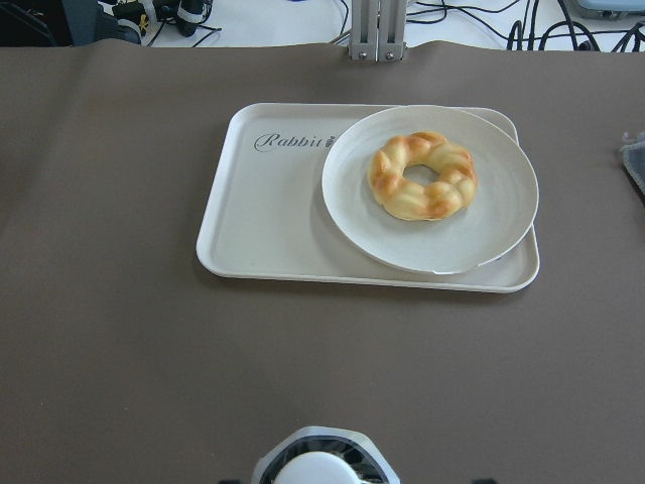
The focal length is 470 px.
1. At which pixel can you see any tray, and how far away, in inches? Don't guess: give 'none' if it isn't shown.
(262, 211), 18 inches
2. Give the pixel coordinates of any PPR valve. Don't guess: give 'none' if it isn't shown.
none
